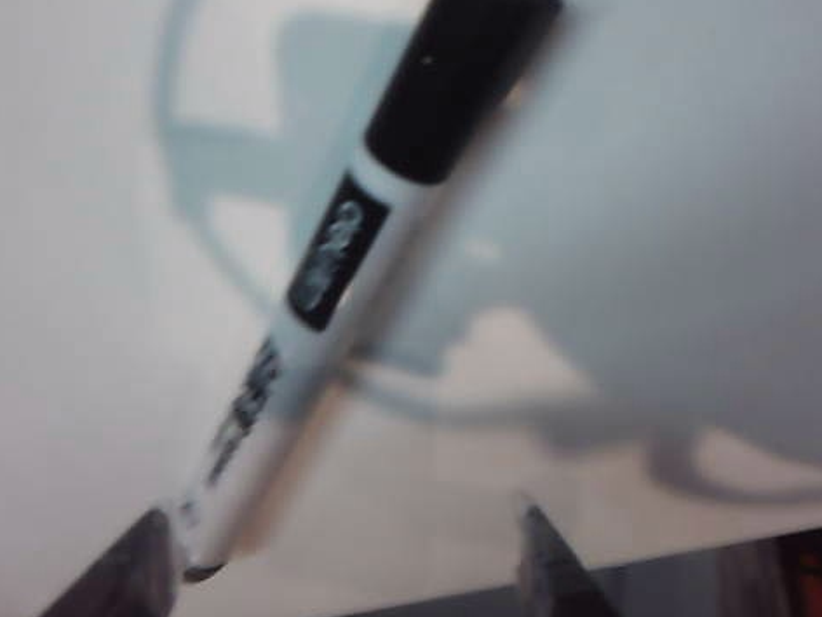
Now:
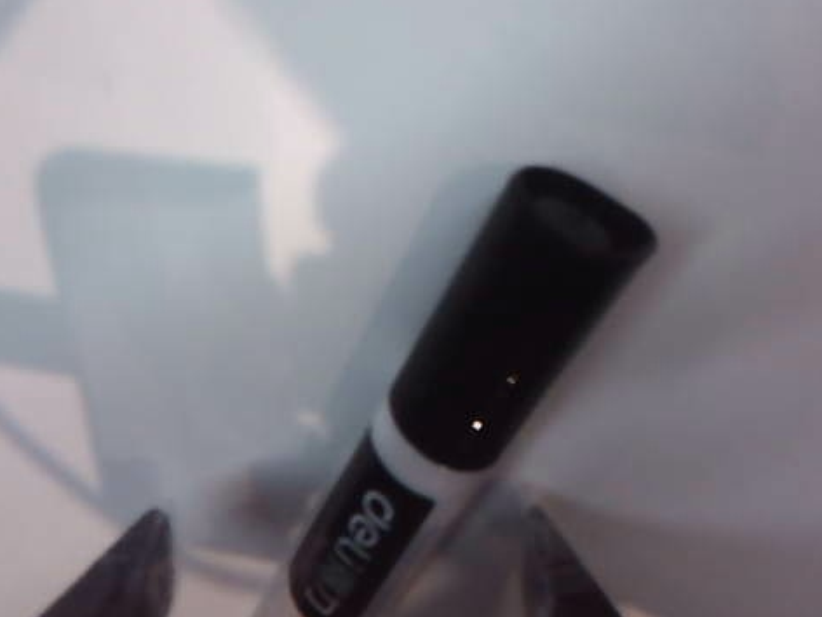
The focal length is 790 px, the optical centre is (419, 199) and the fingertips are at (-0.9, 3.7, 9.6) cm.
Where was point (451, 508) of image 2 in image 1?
[407, 213]
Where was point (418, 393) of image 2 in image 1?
[384, 122]
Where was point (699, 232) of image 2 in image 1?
[599, 9]
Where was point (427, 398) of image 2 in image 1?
[389, 123]
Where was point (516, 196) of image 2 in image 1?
out of view
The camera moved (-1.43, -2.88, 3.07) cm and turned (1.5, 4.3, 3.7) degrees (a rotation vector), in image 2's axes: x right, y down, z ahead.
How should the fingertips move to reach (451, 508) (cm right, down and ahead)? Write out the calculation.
In image 1: (407, 213)
Lens distortion: small
With the camera's turn undone = (407, 213) rotated by (-1.5, -4.3, -3.7) degrees = (349, 236)
Shift in y = 236 − 508 = -272 px
Pixels from centre = 236 − 199 = 37 px
Depth = (focal length × move down − pixels from centre × move ahead) / shift = (790 × (-2.88) − 37 × 3.07) / (-272) = (-2275.2 − 113.59) / (-272) = -2388.79 / (-272) = 8.8 cm
Right of the camera = (x − centre x) × depth / focal length = (451 − 419) × 8.8 / 790 = 0.4 cm
Down from the camera = (y − centre y) × depth / focal length = (508 − 199) × 8.8 / 790 = 3.4 cm
From the fingertips = (right, down, depth) − fingertips = (0.4, 3.4, 8.8) − (-0.9, 3.7, 9.6) = (1.3, -0.3, -0.8) cm
Between the fingers? yes
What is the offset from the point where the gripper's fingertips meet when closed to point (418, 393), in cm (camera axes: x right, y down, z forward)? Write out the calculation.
In image 1: (384, 122)
Lens distortion: small
With the camera's turn undone = (384, 122) rotated by (-1.5, -4.3, -3.7) degrees = (320, 147)
Shift in y = 147 − 393 = -246 px
Pixels from centre = 147 − 199 = -52 px
Depth = (focal length × move down − pixels from centre × move ahead) / shift = (790 × (-2.88) − (-52) × 3.07) / (-246) = (-2275.2 − (-159.64)) / (-246) = -2115.56 / (-246) = 8.6 cm
Right of the camera = (x − centre x) × depth / focal length = (418 − 419) × 8.6 / 790 = 0.0 cm
Down from the camera = (y − centre y) × depth / focal length = (393 − 199) × 8.6 / 790 = 2.1 cm
From the fingertips = (right, down, depth) − fingertips = (0.0, 2.1, 8.6) − (-0.9, 3.7, 9.6) = (0.9, -1.6, -1.0) cm
Between the fingers? no
